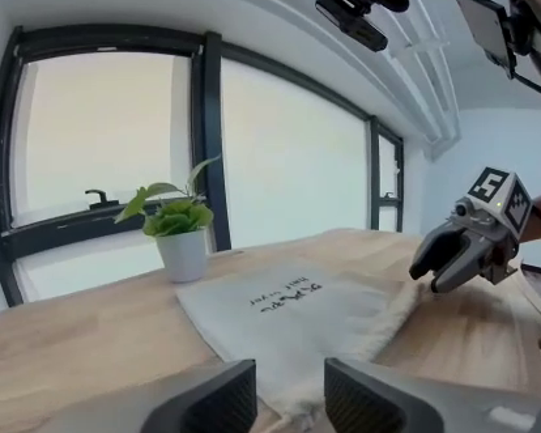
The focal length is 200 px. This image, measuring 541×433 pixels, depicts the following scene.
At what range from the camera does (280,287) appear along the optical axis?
29.4 centimetres

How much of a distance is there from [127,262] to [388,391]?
919 mm

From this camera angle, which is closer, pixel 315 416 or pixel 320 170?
pixel 315 416

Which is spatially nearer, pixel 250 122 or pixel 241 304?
pixel 241 304

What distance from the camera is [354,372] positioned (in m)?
0.07

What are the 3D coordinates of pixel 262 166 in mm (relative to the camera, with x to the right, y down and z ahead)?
(-49, -281, 1130)

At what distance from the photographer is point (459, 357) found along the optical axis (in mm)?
103

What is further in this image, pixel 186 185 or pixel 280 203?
pixel 280 203

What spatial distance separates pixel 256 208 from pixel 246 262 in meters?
0.65

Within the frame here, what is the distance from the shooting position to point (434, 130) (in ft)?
7.82

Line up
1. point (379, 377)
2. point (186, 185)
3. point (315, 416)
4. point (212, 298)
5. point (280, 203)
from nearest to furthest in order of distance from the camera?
point (379, 377) → point (315, 416) → point (212, 298) → point (186, 185) → point (280, 203)

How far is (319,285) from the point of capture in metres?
0.29

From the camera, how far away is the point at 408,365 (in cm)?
11.4

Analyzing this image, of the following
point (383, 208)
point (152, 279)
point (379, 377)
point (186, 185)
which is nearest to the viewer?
point (379, 377)

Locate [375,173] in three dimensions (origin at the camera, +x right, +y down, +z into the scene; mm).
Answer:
(1060, -480, 1896)

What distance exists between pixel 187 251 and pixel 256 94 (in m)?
1.08

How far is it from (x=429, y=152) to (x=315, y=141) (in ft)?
8.68

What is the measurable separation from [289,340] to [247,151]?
103.3cm

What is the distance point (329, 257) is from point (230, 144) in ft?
2.62

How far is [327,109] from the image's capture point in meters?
1.49

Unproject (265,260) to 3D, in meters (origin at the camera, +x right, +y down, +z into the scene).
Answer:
(-0.012, 0.109, 0.478)

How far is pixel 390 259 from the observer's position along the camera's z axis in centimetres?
41.8

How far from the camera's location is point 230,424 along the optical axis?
62 millimetres
